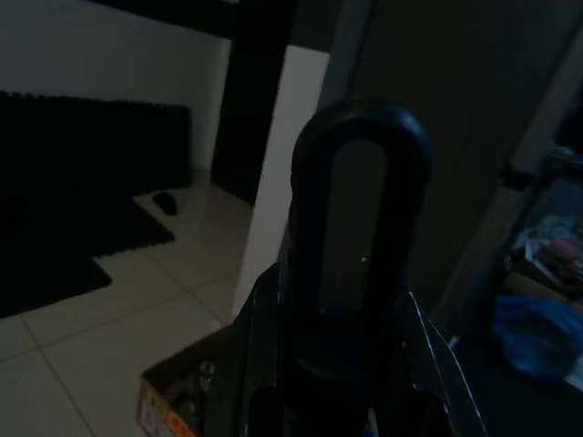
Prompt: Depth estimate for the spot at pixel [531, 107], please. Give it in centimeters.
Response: 87.6 cm

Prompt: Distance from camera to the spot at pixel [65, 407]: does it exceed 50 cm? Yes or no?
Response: Yes

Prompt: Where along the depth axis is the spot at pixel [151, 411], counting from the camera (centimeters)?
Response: 101.2 cm

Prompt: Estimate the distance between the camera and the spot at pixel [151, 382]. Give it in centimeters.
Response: 105.2 cm

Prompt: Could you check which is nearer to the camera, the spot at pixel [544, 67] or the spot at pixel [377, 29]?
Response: The spot at pixel [544, 67]

